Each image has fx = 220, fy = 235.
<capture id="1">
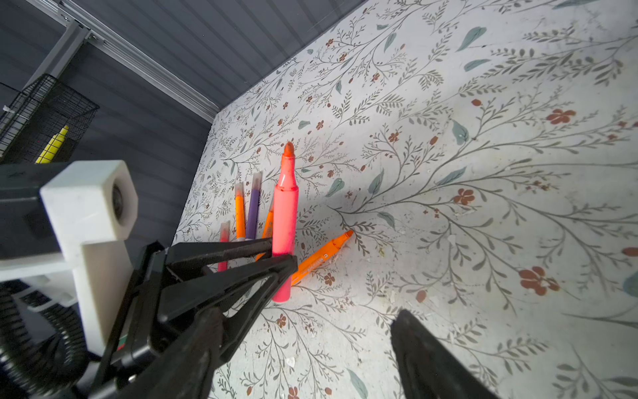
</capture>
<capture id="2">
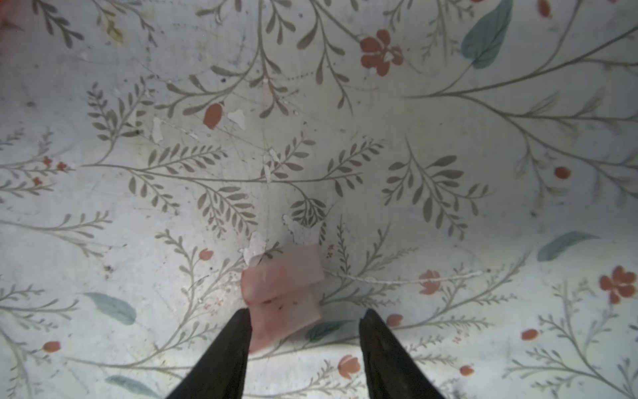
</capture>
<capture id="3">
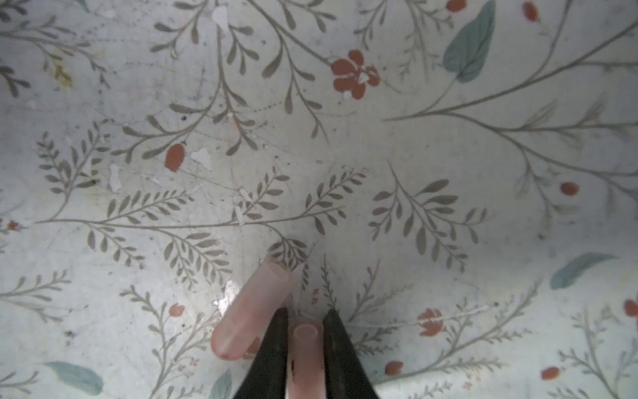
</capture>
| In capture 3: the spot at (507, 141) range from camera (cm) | 9.4 |
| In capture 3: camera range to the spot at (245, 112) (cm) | 9.1 |
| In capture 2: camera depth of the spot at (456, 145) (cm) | 10.5 |
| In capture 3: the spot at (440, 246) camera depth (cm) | 9.6 |
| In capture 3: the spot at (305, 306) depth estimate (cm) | 9.6 |
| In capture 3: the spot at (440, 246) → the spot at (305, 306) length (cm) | 6.3 |
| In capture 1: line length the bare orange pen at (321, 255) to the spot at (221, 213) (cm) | 31.8 |
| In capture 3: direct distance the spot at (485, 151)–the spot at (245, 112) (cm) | 10.2 |
